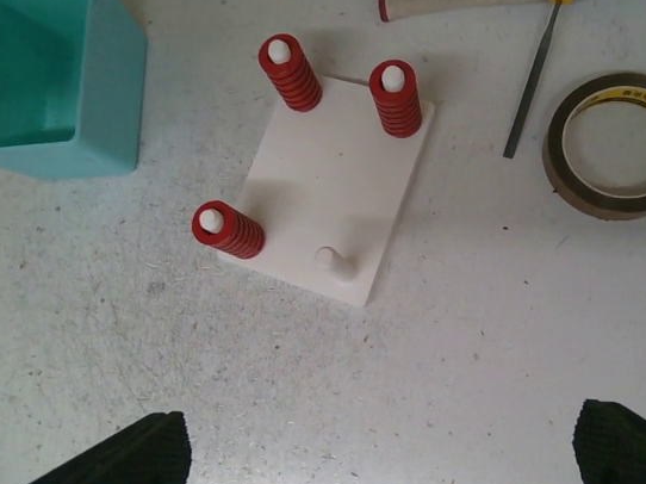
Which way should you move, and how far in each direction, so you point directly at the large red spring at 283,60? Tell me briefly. Go 6.2 centimetres to the left and 5.9 centimetres up.
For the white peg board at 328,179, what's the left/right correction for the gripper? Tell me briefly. From here, 3.5 centimetres to the left.
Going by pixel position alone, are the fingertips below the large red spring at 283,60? Yes.
